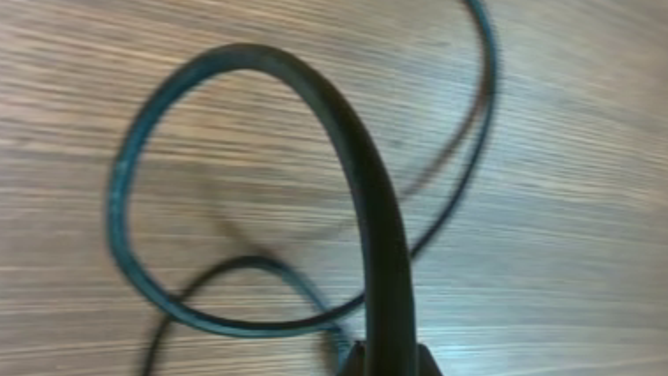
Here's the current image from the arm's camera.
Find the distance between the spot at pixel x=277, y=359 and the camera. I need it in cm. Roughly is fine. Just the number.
28
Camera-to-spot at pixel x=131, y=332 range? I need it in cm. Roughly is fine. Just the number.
25
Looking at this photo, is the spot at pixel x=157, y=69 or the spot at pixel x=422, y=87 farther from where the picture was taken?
spot at pixel x=422, y=87
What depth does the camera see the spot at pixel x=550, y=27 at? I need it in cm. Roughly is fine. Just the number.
28
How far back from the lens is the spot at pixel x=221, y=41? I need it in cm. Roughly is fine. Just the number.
22
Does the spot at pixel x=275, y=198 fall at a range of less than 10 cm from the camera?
No.
